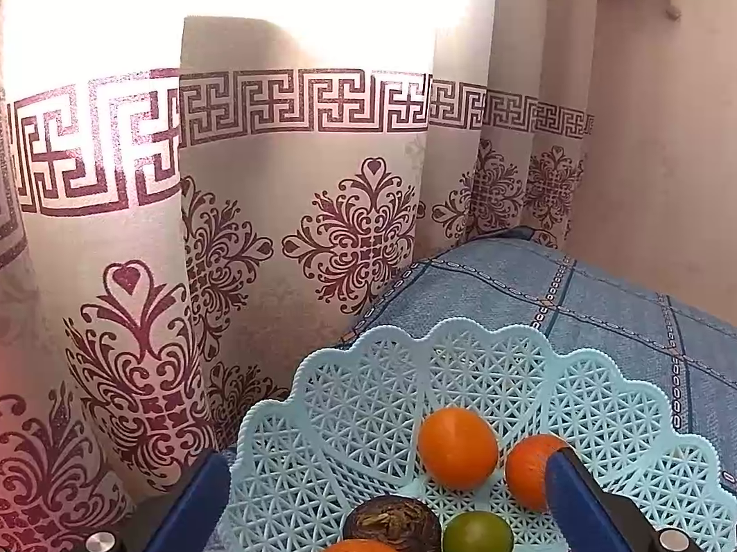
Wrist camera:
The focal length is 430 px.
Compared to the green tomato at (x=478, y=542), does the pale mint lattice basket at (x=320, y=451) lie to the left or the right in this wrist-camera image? left
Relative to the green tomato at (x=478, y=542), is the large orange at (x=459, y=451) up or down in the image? up
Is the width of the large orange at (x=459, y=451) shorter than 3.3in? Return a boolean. true
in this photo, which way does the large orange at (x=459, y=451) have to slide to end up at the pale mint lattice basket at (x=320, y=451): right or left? left
